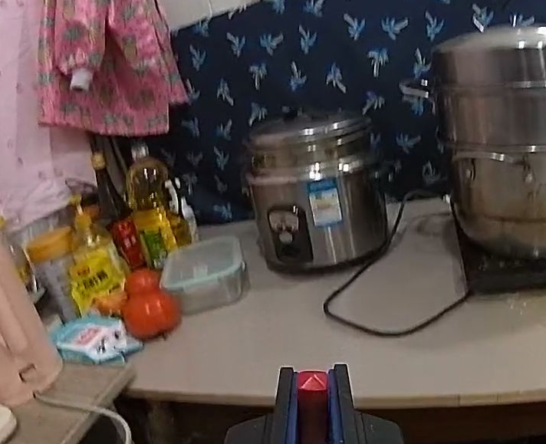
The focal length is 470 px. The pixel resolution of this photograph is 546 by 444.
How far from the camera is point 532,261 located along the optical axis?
0.61m

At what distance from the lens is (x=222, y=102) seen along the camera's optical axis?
3.558 ft

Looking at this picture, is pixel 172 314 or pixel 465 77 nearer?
pixel 465 77

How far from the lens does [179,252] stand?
0.92 m

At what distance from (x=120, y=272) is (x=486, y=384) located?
66.3 cm

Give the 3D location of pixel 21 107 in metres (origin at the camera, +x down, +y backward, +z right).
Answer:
(-0.265, -0.944, -0.566)

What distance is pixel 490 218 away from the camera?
0.63 m

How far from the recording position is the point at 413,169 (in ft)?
3.37

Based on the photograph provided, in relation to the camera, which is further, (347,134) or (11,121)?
(11,121)

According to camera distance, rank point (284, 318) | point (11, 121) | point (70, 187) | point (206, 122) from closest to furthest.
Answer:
point (284, 318) → point (11, 121) → point (70, 187) → point (206, 122)

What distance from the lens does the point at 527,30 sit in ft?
1.74

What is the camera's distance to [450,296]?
0.66 m

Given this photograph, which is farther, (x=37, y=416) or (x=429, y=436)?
(x=429, y=436)

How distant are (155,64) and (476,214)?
73.3 cm

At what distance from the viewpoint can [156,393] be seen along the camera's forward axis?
0.61 metres

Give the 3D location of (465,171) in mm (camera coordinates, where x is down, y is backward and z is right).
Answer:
(-76, -639, 272)

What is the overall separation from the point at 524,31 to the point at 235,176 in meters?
0.78

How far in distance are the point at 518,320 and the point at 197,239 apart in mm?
709

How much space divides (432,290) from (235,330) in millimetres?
309

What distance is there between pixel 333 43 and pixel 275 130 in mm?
282

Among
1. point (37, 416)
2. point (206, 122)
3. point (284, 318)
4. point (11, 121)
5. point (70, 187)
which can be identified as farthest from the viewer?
point (206, 122)

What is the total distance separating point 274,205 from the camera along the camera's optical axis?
0.80m

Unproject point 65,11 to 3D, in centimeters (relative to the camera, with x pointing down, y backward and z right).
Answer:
(-44.9, -86.9, -44.2)
